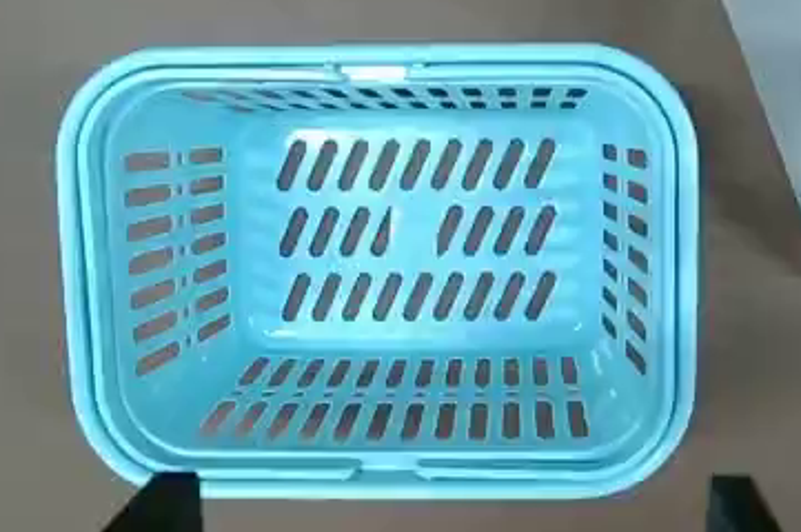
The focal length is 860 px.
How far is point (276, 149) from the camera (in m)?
0.606
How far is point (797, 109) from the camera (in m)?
0.534
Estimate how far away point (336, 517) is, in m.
0.637
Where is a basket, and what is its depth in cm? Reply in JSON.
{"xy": [364, 269], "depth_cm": 61.4}
